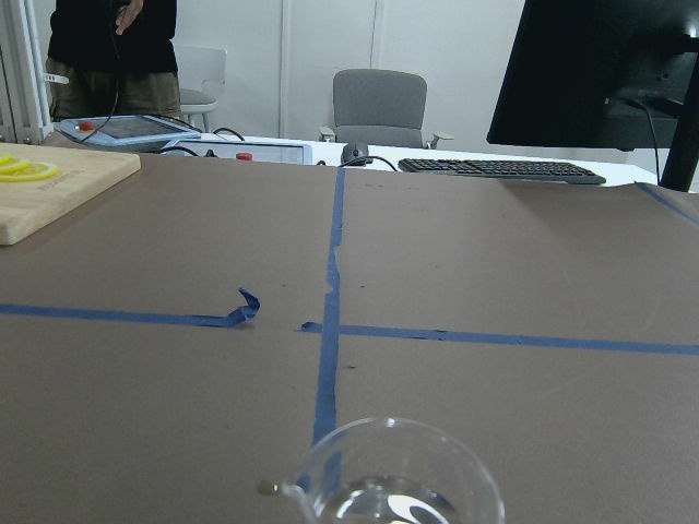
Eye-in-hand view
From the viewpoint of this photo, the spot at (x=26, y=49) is 57.8 cm away.
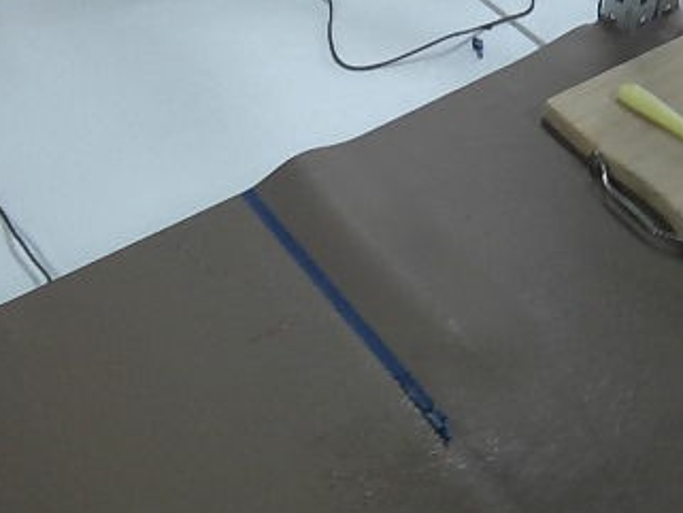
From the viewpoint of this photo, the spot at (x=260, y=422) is 60.8 cm away.
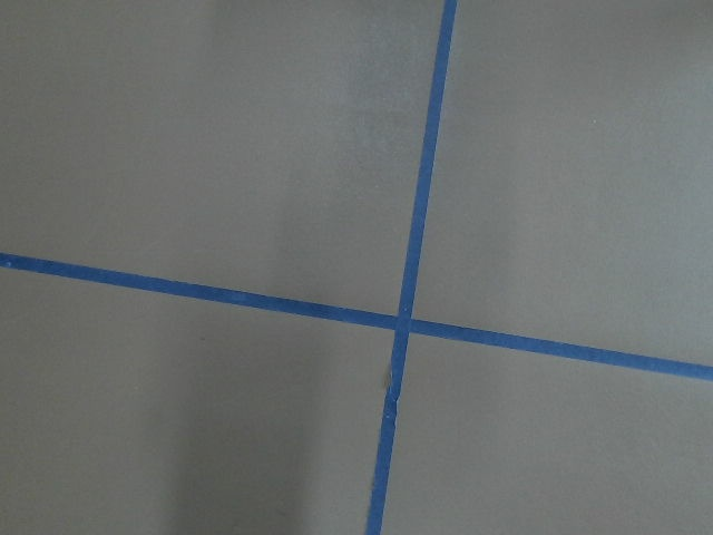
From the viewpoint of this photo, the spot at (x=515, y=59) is 41.0 cm away.
